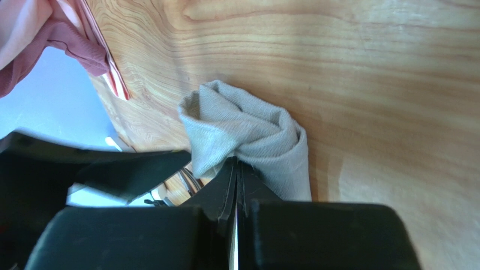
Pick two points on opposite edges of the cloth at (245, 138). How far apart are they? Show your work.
Physical size ≈ 7.1 cm
Opposite edges: (183, 123), (307, 153)
Size in the image = sqrt((307 - 183)^2 + (153 - 123)^2) = 128 px
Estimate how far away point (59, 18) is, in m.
0.306
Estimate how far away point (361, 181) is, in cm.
10.5
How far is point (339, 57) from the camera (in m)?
0.087
